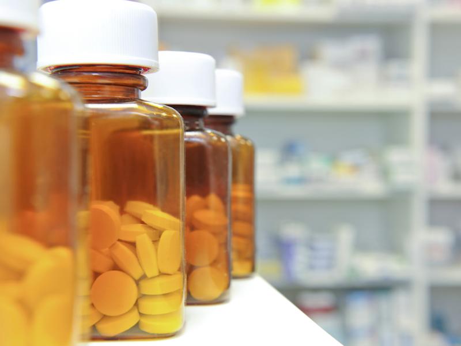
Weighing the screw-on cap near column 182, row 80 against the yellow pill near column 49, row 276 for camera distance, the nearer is the yellow pill.
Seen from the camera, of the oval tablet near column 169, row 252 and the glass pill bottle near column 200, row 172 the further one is the glass pill bottle.
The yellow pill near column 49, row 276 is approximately 11 millimeters in width.
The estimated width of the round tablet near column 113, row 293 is 13 millimeters.
